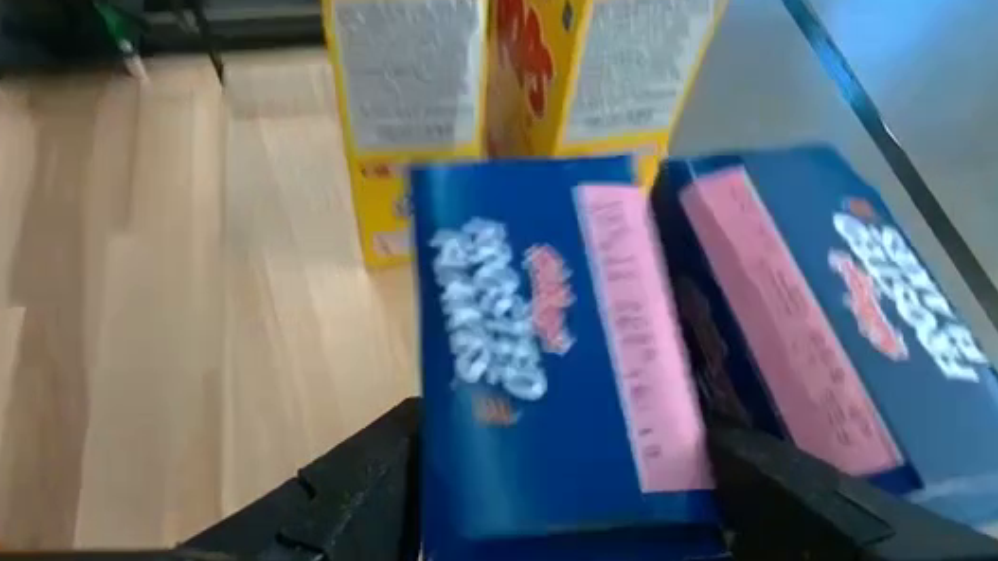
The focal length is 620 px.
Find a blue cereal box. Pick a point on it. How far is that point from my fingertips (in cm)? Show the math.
Where the fingertips would meet: pixel (558, 419), depth ≈ 10.9 cm
Blue cereal box: pixel (565, 434), depth ≈ 8.3 cm
Forward = object depth − fingertip depth = 8.3 − 10.9 = -2.6 cm
Right of the fingertips ≈ -0.2 cm
Down from the fingertips ≈ -0.2 cm
Straight-line distance = √(forward² + right² + down²) = √((-2.6)² + (-0.2)² + (-0.2)²) = 2.6 cm
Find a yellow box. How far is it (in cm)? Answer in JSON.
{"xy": [404, 19], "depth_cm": 14.4}
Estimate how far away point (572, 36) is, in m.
0.157
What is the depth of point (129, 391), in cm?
35.6
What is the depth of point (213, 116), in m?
0.465
